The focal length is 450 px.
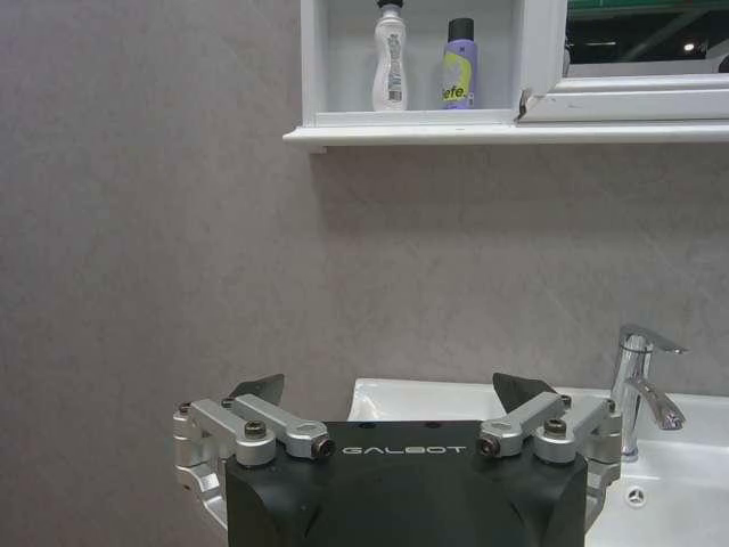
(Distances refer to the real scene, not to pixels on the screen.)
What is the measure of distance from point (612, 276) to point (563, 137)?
25.1 cm

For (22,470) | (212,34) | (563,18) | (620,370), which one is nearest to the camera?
(563,18)

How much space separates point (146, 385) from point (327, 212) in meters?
0.46

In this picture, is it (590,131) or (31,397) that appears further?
(31,397)

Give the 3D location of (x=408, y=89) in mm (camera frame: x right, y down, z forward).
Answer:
(62, -281, 659)

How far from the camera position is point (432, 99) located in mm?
658

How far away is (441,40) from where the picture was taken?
0.64 metres

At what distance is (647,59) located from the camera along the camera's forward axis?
0.56m

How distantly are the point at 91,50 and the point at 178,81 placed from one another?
15.7 centimetres

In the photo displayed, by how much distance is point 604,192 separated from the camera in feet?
2.13

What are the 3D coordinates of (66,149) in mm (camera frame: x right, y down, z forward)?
(-508, -221, 754)

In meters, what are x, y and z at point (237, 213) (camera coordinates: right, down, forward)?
(-0.210, -0.108, 0.731)

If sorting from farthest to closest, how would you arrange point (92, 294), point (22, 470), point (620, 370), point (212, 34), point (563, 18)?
1. point (22, 470)
2. point (92, 294)
3. point (212, 34)
4. point (620, 370)
5. point (563, 18)

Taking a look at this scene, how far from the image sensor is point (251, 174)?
2.352 ft

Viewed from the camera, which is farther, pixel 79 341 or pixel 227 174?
pixel 79 341

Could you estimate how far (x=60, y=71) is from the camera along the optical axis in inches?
28.82

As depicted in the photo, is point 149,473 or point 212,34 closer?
point 212,34

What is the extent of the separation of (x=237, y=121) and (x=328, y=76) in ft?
0.53

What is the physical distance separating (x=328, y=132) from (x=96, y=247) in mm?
492

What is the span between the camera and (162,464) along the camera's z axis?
0.84 m

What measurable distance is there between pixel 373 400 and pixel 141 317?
0.43 metres

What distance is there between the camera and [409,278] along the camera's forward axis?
2.327 ft

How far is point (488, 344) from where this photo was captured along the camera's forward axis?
71.2cm
